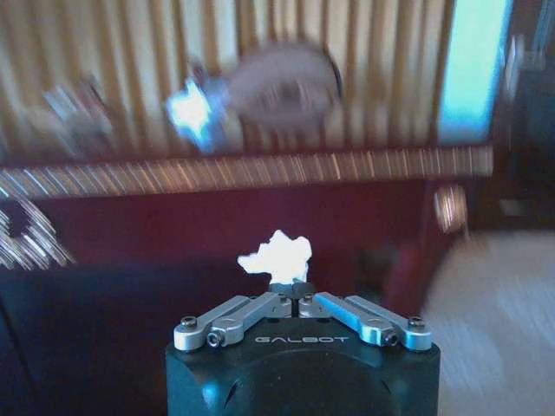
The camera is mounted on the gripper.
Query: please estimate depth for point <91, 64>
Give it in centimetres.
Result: Close to 222.7cm.
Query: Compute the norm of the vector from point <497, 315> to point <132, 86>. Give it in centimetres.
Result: It comes to 244.2cm.
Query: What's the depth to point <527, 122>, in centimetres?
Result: That's 172.4cm.
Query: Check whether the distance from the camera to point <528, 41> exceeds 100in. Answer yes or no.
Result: no
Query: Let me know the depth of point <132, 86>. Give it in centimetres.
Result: Close to 230.8cm.
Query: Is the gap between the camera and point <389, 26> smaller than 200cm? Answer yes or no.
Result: no
